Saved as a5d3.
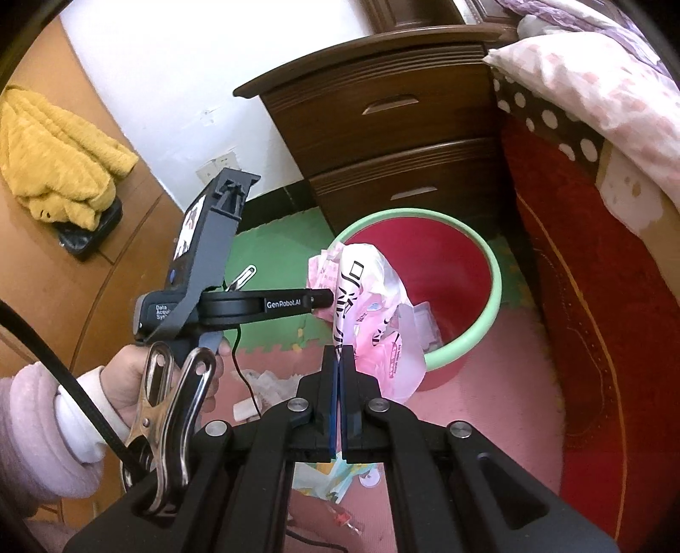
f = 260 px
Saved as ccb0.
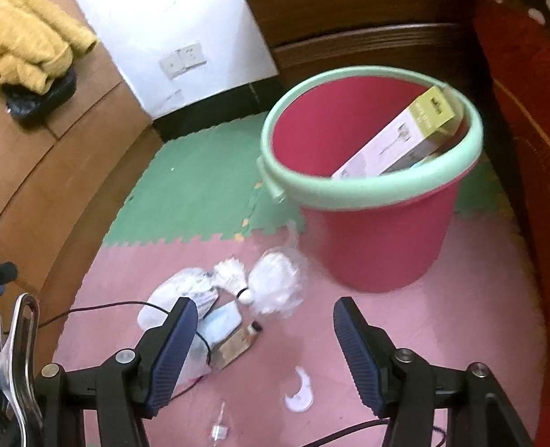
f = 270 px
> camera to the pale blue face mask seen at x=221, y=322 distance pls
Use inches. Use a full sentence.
The camera's distance to the pale blue face mask seen at x=221, y=322 comes out to 17.4 inches.
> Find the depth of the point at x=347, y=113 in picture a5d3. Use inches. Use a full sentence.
Along the camera's viewing axis, the point at x=347, y=113 in picture a5d3 is 14.6 inches out.
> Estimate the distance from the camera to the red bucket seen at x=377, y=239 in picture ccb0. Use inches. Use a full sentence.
The depth of the red bucket seen at x=377, y=239 in picture ccb0 is 10.1 inches.
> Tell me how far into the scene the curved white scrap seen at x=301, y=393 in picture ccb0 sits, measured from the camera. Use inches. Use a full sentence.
The curved white scrap seen at x=301, y=393 in picture ccb0 sits 13.4 inches from the camera.
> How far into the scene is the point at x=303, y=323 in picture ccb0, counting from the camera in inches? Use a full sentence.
The point at x=303, y=323 in picture ccb0 has a depth from the camera of 16.3 inches.
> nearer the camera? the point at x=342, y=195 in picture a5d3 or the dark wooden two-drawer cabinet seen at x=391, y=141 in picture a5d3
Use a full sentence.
Between the point at x=342, y=195 in picture a5d3 and the dark wooden two-drawer cabinet seen at x=391, y=141 in picture a5d3, the lens is nearest to the dark wooden two-drawer cabinet seen at x=391, y=141 in picture a5d3.
